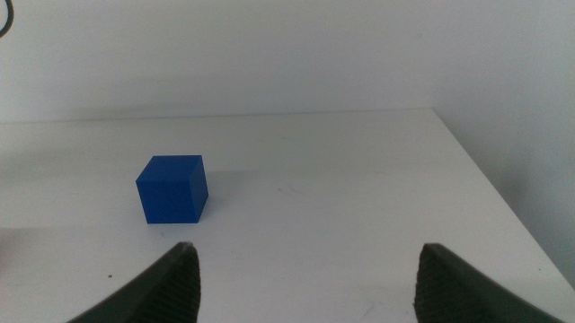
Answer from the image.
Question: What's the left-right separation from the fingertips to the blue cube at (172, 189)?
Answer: left: 118 millimetres

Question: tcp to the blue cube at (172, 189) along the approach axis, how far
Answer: approx. 255 millimetres

